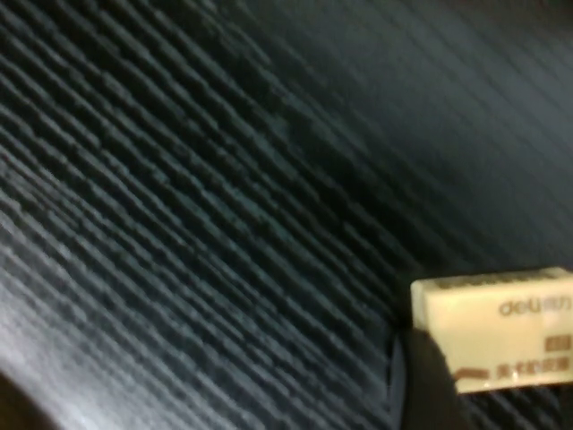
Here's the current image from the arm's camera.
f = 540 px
depth to point column 402, row 162 - 117 mm
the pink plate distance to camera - not in this picture
point column 507, row 184 z-depth - 119 mm
measured depth of the eraser - 113 mm
